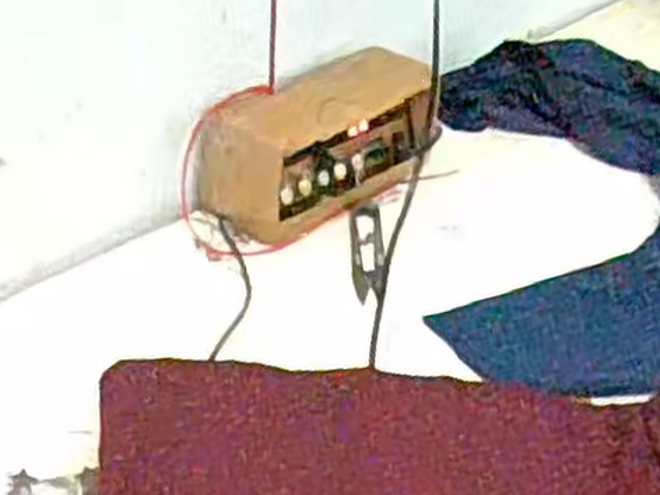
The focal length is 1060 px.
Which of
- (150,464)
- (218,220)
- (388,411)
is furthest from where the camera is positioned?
(218,220)

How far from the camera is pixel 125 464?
0.517m

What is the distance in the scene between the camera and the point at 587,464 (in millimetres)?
548

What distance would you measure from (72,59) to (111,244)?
12.9 cm

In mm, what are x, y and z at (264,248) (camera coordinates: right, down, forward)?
(-45, 1, 723)

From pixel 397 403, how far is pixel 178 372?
0.415 ft

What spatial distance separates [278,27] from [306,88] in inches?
2.55

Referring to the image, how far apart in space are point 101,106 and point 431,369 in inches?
10.55

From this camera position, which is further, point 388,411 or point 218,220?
point 218,220

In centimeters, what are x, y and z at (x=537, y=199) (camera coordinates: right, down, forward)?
(15.4, -3.6, 78.7)

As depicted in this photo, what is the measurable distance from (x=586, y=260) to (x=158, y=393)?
1.028 ft

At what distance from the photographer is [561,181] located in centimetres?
81.2

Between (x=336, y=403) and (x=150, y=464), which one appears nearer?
(x=150, y=464)

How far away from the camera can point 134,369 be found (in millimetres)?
600

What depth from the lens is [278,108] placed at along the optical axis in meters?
0.726

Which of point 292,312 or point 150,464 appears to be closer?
point 150,464

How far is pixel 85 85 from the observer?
66.5cm

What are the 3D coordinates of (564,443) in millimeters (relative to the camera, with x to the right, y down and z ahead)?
(125, 105, 561)

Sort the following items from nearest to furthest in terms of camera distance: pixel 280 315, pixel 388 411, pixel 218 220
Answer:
pixel 388 411 < pixel 280 315 < pixel 218 220

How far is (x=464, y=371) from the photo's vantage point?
0.627m

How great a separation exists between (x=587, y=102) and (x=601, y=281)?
242 mm

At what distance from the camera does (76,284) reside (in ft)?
2.230

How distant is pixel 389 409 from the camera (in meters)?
0.589
